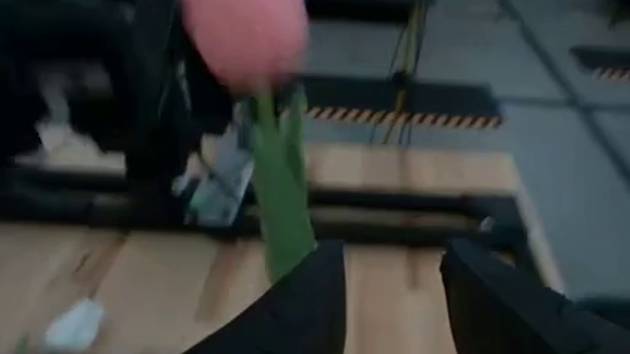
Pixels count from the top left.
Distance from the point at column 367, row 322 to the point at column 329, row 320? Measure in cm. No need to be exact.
About 34 cm.

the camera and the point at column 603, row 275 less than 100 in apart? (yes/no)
Yes.

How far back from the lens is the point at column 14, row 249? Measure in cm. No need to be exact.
About 48 cm.

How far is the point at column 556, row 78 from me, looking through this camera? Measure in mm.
About 2703 mm.

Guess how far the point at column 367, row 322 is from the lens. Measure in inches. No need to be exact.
About 16 in.

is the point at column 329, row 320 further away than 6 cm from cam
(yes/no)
Yes.

